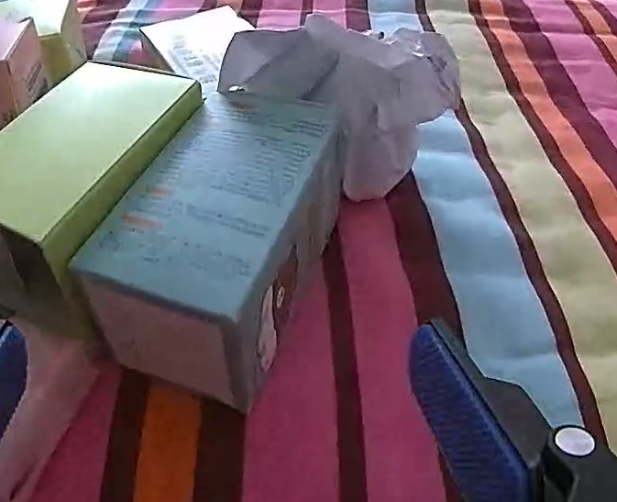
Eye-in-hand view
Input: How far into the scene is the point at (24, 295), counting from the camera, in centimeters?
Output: About 14.0 cm
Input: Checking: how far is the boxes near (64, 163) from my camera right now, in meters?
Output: About 0.141 m
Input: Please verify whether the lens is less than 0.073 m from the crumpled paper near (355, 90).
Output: No
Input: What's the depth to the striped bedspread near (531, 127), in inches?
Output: About 9.9 in
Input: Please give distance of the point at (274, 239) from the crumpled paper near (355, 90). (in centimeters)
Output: About 6.3 cm
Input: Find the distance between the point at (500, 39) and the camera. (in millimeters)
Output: About 309 mm
